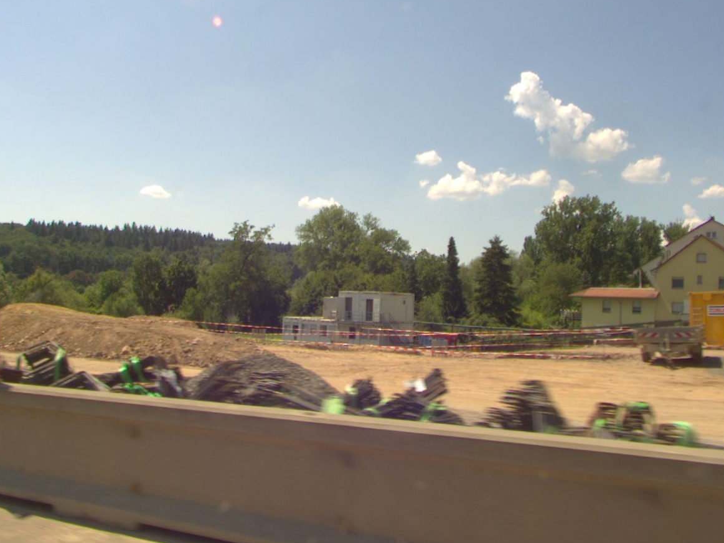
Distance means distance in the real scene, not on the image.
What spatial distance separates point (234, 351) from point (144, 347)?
3208 mm

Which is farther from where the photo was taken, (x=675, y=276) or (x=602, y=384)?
(x=675, y=276)

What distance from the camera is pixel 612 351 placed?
27773 millimetres

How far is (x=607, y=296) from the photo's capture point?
76233 mm

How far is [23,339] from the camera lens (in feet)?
76.8

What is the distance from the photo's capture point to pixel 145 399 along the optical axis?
843cm

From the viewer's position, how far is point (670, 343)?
19.9m

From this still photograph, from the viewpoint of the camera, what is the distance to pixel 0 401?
4.26 m

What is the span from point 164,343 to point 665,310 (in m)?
67.0

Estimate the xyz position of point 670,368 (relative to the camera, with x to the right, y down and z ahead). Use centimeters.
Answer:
(968, 295, 2011)

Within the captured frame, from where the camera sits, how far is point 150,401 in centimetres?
842

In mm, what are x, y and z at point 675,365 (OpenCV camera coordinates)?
(9720, 2852, 19894)

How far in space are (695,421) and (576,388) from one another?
4815 mm

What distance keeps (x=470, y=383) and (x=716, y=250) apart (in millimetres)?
64872

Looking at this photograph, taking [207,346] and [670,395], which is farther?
[207,346]

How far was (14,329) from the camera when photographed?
24.6m

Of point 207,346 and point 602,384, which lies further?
point 207,346

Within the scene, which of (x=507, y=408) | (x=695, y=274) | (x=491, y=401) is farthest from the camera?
(x=695, y=274)

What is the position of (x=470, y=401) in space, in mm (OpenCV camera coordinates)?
(2317, 2713, 13397)

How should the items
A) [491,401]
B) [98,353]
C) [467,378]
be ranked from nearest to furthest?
[491,401]
[467,378]
[98,353]

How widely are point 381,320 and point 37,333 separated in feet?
121

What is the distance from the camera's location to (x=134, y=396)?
828 cm

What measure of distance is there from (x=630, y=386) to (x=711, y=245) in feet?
208
